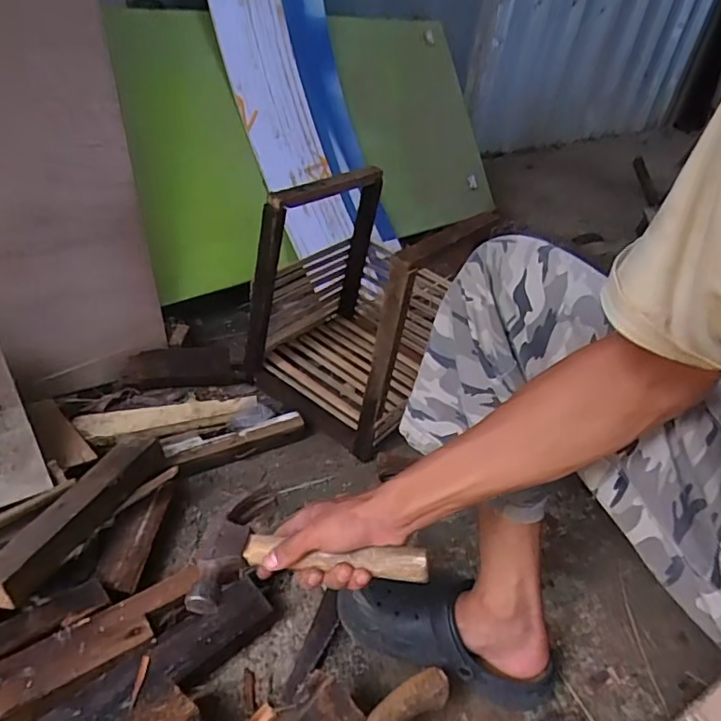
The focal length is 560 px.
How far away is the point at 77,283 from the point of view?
38.73 inches

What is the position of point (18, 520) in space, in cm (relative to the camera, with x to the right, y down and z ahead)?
(-42.7, 20.0, 70.3)

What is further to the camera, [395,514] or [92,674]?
[92,674]

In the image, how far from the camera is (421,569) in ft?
1.61

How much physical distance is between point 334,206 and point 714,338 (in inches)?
38.96

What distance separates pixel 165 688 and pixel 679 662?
662 mm

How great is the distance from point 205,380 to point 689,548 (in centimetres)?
80.8

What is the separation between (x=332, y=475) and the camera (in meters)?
0.93

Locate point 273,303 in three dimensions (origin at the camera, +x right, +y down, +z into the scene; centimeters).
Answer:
(-16.1, -10.5, 104.2)

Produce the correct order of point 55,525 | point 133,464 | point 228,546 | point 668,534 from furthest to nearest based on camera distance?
point 133,464, point 55,525, point 228,546, point 668,534

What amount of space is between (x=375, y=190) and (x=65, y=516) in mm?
757

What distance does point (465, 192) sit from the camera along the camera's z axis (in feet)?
5.77

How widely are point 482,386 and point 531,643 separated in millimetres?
311

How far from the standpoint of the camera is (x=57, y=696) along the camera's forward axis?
586 millimetres

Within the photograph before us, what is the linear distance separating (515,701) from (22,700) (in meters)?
0.55

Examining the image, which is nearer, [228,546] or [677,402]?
[677,402]

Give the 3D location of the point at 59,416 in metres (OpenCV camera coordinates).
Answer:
(-0.479, 0.090, 0.899)

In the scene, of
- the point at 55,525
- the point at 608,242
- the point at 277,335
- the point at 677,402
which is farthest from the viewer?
the point at 608,242

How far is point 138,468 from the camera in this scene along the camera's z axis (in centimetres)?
77.8

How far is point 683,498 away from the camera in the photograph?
0.48 meters

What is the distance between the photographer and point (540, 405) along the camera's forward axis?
0.46 m

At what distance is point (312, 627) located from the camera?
2.346 ft

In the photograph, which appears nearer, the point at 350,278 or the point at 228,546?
the point at 228,546
